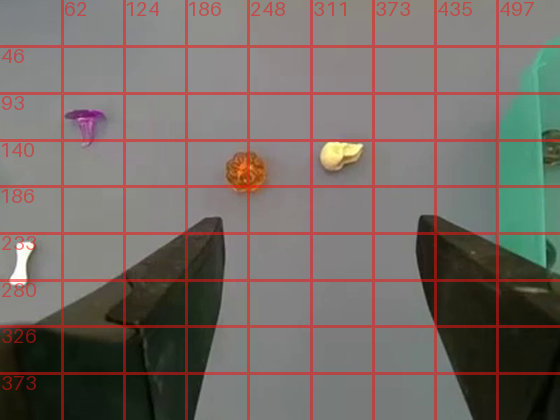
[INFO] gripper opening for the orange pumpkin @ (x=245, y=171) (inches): 0.9
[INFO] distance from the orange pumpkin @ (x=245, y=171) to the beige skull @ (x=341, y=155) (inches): 2.1
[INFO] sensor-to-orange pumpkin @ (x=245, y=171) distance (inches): 10.1
